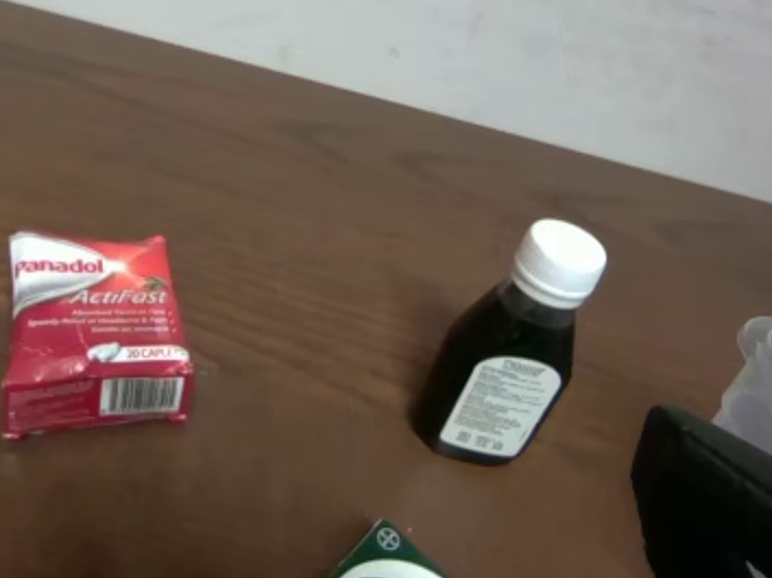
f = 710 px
[request] In a horizontally flipped, selfie-style version of this photo, is the red box at x=99, y=371 on the left or right?
a: left
b: right
[reply] b
[request] Which side of the gripper, from the camera's view, would a correct description put the bottle at x=502, y=369 on, left or right?
a: right
b: left
[reply] a
